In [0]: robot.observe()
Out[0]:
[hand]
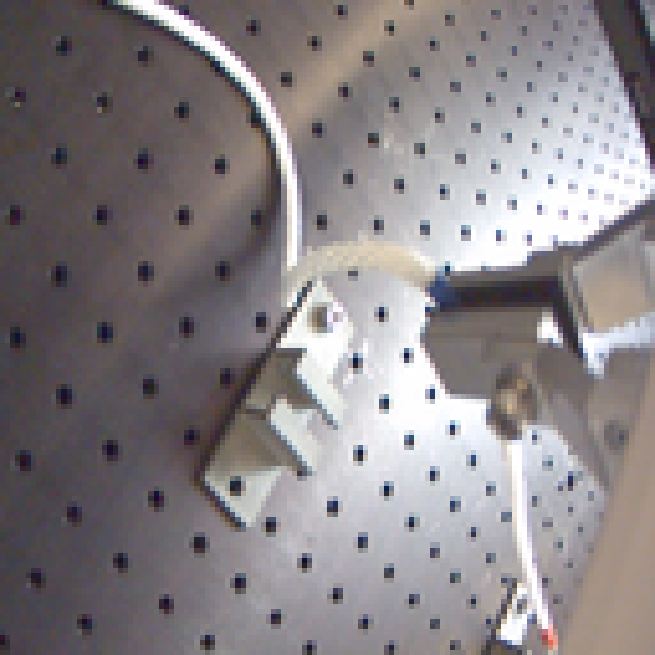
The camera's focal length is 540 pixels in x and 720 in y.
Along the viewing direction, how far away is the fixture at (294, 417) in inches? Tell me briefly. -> The depth is 8.4 inches.
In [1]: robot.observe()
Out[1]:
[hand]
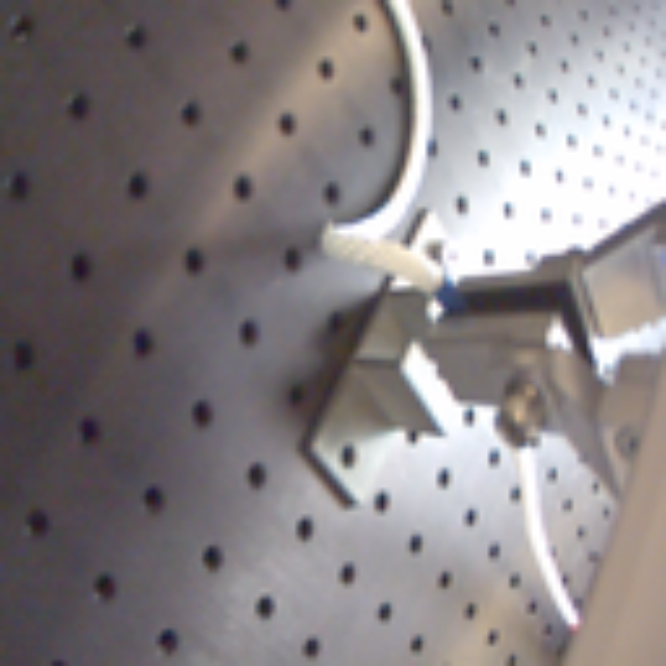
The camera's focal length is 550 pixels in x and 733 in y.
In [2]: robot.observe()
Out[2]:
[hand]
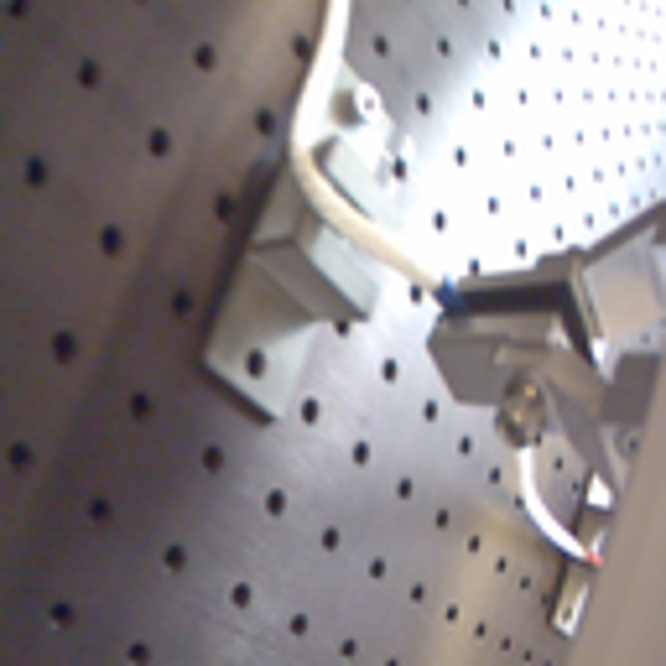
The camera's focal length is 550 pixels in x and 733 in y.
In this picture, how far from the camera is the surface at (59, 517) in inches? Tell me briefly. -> Close to 5.0 inches.
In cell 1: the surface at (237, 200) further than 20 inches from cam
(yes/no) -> no
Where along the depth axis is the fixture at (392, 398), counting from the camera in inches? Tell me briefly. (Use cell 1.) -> It's about 7.3 inches away.
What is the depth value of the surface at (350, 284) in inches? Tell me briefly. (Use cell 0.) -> The surface at (350, 284) sits about 10.4 inches away.
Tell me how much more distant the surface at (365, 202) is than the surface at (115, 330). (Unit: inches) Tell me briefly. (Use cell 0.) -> Roughly 2.9 inches farther from the camera.
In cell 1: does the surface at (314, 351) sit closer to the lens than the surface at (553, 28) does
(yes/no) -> yes
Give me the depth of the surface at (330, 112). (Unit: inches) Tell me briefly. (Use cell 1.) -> Maybe 7.3 inches.
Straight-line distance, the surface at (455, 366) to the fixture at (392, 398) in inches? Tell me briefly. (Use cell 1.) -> About 2.3 inches.
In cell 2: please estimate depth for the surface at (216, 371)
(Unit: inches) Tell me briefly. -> Estimated at 5.9 inches.
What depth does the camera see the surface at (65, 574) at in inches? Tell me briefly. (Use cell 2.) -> 5.1 inches.
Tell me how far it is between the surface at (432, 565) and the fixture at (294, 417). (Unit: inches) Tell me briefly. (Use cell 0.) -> Somewhere around 5.3 inches.
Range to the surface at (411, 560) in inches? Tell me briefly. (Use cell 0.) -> 11.3 inches, roughly.
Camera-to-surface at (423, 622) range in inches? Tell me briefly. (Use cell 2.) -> The depth is 8.2 inches.
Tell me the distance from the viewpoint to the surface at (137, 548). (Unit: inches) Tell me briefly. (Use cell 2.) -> Depth: 5.6 inches.
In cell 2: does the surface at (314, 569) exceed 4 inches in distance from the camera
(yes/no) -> yes
